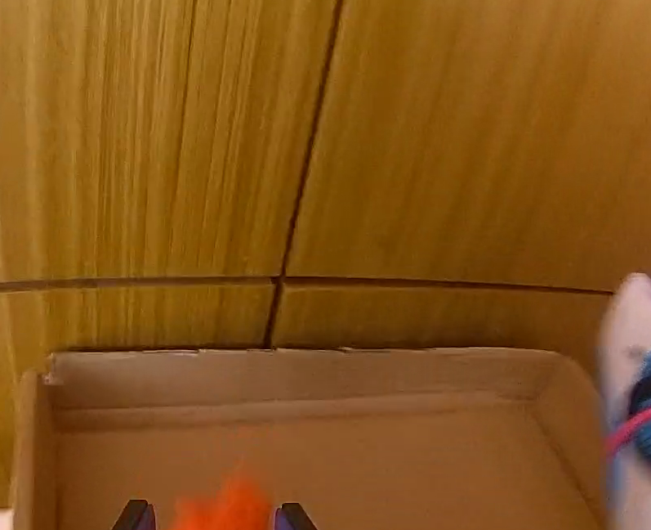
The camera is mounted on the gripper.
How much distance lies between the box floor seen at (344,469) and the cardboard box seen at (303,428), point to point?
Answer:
Between the box floor seen at (344,469) and the cardboard box seen at (303,428), the distance is 3.2 cm.
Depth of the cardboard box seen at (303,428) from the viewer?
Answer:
Seen from the camera, the cardboard box seen at (303,428) lies at a depth of 30.8 cm.
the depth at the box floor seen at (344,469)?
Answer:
From where the picture was taken, the box floor seen at (344,469) is about 29.1 cm away.
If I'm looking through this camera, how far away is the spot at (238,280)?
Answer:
In camera coordinates, the spot at (238,280) has a depth of 30.1 cm.
